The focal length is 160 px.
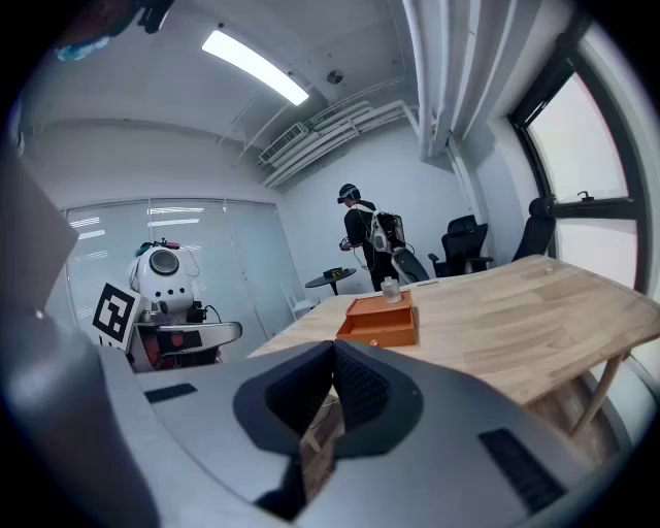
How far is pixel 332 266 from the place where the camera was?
9.230ft

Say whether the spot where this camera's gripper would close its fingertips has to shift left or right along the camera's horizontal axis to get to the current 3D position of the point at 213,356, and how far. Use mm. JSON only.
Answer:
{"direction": "left", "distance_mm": 142}

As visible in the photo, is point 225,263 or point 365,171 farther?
point 365,171

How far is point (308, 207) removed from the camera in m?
2.85

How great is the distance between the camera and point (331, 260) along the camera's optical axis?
9.199 ft

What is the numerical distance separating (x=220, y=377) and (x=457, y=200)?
266.0 cm

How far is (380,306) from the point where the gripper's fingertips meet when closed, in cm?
50.3

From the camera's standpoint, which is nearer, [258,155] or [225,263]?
[225,263]

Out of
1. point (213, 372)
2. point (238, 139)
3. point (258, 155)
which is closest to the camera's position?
point (213, 372)

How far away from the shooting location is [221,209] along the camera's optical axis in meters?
2.04

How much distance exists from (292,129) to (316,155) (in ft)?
1.92

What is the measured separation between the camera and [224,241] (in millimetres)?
2016

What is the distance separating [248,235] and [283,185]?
4.805 ft

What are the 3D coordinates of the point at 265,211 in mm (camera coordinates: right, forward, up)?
(-1259, 2721, 974)

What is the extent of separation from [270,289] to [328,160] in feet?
8.26

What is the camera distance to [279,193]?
3048mm

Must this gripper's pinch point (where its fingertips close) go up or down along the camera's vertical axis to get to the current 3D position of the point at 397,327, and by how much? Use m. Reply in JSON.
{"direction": "down", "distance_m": 0.168}

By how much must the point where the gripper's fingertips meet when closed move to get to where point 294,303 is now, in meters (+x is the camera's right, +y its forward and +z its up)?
(-0.643, 2.468, -0.631)

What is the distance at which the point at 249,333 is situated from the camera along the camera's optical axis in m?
2.02

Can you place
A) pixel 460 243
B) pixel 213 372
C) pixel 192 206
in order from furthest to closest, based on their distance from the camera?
pixel 192 206 > pixel 460 243 > pixel 213 372

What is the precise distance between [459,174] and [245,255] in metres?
3.16

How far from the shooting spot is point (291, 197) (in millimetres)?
2995

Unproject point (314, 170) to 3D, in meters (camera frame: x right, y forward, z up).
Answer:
(-0.353, 2.707, 1.776)

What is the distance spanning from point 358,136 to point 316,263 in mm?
2418

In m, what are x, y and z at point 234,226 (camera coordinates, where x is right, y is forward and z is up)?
(-1.541, 2.187, 0.588)

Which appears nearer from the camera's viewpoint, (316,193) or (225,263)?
(225,263)

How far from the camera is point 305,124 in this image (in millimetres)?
1964
